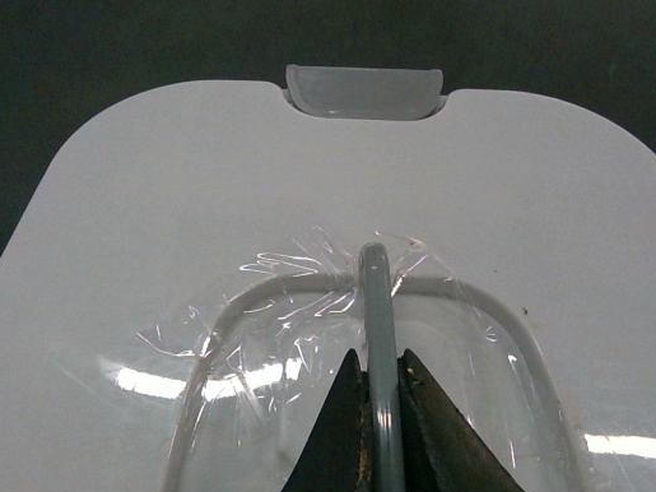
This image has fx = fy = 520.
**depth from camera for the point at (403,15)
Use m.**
0.364 m

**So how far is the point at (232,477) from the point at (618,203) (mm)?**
144 mm

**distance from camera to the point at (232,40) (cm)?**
33.7 cm

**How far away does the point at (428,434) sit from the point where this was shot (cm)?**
7.3 cm

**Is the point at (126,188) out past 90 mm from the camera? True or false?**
True

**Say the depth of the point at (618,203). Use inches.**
6.6 in

